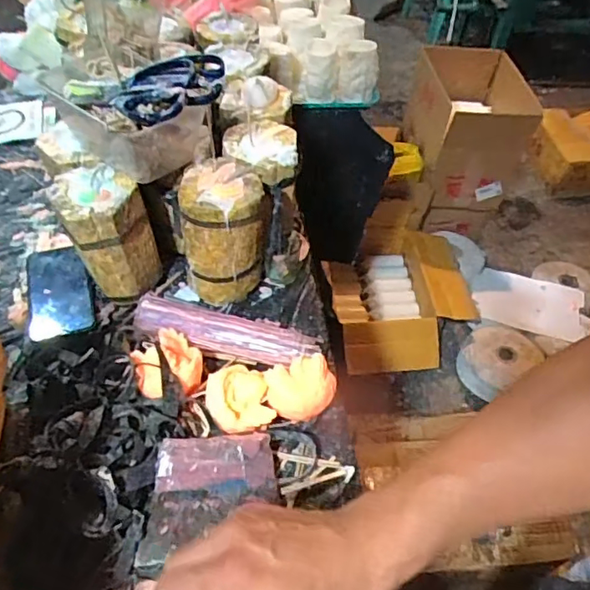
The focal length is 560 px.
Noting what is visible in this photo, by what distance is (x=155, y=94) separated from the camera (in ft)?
1.81

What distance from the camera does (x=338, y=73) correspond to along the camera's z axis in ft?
3.24

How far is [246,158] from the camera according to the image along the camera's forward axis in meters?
0.64

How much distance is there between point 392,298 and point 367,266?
0.14 meters

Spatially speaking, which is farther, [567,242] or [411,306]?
[567,242]

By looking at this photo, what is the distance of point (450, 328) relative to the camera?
158.3cm

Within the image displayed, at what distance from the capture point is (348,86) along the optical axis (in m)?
1.02

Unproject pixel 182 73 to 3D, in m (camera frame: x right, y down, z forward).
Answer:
(-0.113, -0.222, 0.560)

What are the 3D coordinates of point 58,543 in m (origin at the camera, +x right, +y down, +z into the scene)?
(-0.203, 0.214, 0.480)

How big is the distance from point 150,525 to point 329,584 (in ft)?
0.75

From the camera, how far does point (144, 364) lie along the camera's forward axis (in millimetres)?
572

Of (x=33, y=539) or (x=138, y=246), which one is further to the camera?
(x=138, y=246)

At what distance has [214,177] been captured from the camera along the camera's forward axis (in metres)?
0.61

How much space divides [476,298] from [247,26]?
99.6cm

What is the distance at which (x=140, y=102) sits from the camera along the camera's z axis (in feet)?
1.85

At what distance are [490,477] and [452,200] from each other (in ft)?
4.60

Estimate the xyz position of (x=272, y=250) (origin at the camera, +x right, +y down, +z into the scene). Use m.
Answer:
(-0.028, -0.054, 0.672)

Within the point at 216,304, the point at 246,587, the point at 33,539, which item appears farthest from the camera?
the point at 216,304

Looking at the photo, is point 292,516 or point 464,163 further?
point 464,163

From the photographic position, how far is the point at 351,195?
1178 millimetres

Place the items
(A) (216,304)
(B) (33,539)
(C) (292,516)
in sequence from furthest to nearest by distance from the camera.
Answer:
(A) (216,304), (B) (33,539), (C) (292,516)

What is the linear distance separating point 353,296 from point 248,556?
1.26 meters

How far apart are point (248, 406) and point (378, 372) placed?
33.50 inches
